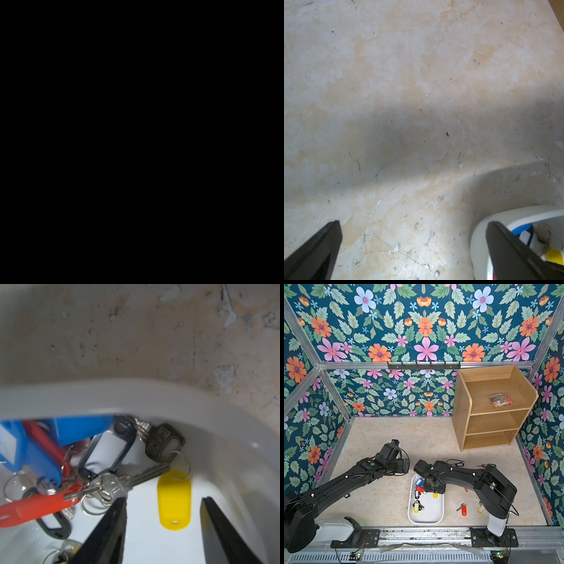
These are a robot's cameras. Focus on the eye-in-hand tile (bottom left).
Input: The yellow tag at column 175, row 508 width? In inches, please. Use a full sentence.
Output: Measured across, the yellow tag at column 175, row 508 comes to 0.9 inches.
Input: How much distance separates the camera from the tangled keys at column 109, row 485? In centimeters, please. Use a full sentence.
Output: The tangled keys at column 109, row 485 lies at roughly 11.1 centimeters from the camera.
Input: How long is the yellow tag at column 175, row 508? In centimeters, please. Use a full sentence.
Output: Physically, the yellow tag at column 175, row 508 is about 4.0 centimeters in length.
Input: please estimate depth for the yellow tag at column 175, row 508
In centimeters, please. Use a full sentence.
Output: The distance from the camera to the yellow tag at column 175, row 508 is 11.0 centimeters.
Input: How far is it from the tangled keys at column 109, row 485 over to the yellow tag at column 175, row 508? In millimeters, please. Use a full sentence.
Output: From the tangled keys at column 109, row 485 to the yellow tag at column 175, row 508 it is 46 millimeters.
